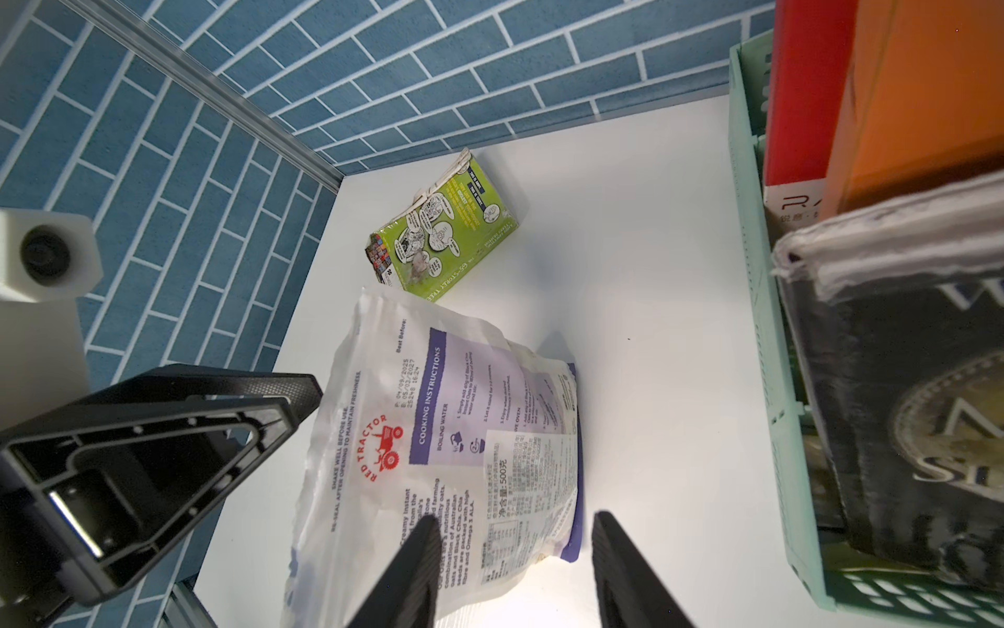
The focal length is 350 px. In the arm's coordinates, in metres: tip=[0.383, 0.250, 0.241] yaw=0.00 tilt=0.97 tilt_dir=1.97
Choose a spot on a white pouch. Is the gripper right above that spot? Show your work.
White pouch: pixel (447, 422)
Going straight down, the gripper lands at: (652, 502)
Gap right in the image: about -0.064 m
Gap up in the image: about 0.037 m
Image right, in the arm's axes = (cos(yaw), sin(yaw)) = (cos(0.00), sin(0.00)) = (1.000, 0.000)
Image up, in the arm's axes = (-sin(yaw), cos(yaw)) = (0.000, 1.000)
Move = gap right * image right + gap up * image up = -0.064 * (1.000, 0.000) + 0.037 * (0.000, 1.000) = (-0.064, 0.037) m
Goal = tip + move = (0.383, 0.250) + (-0.064, 0.037) = (0.319, 0.287) m
Distance to move = sqrt((-0.064)^2 + 0.037^2) = 0.074 m
Lined up (within 0.02 m)? 0.074 >= 0.02, so no
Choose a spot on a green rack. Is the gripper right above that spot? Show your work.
Green rack: pixel (911, 598)
Going straight down, the gripper lands at: (652, 502)
Gap right in the image: about 0.117 m
Gap up in the image: about -0.033 m
Image right, in the arm's axes = (cos(yaw), sin(yaw)) = (cos(0.00), sin(0.00)) = (1.000, 0.000)
Image up, in the arm's axes = (-sin(yaw), cos(yaw)) = (0.000, 1.000)
Move = gap right * image right + gap up * image up = 0.117 * (1.000, 0.000) + (-0.033) * (0.000, 1.000) = (0.117, -0.033) m
Goal = tip + move = (0.383, 0.250) + (0.117, -0.033) = (0.500, 0.217) m
Distance to move = sqrt(0.117^2 + (-0.033)^2) = 0.122 m
Lined up (within 0.02 m)? 0.122 >= 0.02, so no
